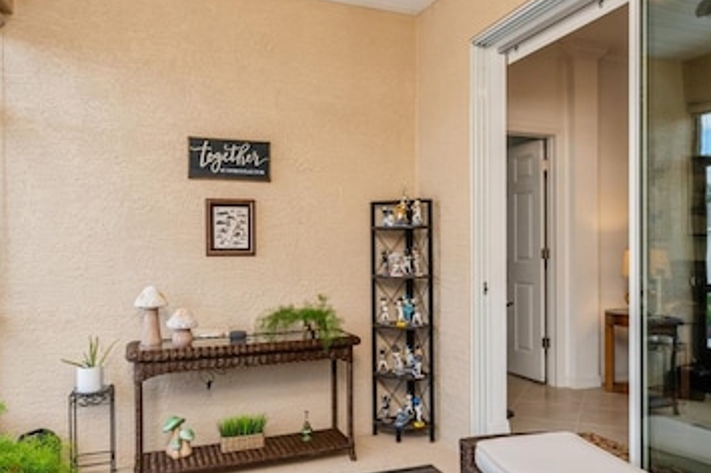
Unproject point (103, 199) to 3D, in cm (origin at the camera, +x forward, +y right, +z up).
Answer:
(320, -141, 21)

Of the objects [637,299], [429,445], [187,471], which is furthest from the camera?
[429,445]

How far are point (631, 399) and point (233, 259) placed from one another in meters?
2.29

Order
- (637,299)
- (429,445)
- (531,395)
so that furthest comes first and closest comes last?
(531,395) > (429,445) > (637,299)

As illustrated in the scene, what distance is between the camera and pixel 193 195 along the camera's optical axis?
337cm

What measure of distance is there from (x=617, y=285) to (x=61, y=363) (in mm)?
4334

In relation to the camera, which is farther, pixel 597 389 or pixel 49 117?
pixel 597 389

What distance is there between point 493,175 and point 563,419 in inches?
74.7

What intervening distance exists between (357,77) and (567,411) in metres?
2.84

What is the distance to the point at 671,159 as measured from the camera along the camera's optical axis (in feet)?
6.70

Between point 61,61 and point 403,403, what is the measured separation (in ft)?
9.56

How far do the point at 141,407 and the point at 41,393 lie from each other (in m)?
0.63

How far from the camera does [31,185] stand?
10.1 feet

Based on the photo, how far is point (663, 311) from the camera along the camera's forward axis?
2070 millimetres

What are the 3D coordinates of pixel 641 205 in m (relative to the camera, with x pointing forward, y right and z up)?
(2.15, 1.12, 0.12)

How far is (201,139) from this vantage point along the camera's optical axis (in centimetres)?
337

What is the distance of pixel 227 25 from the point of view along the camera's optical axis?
3443mm

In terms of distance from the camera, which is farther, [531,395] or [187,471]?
[531,395]

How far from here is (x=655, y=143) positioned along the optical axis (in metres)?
2.11

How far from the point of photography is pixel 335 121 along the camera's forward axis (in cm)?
367

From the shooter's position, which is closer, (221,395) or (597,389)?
(221,395)

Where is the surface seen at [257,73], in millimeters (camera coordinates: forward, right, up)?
(3501, -604, 1012)

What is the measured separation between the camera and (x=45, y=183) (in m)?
3.10
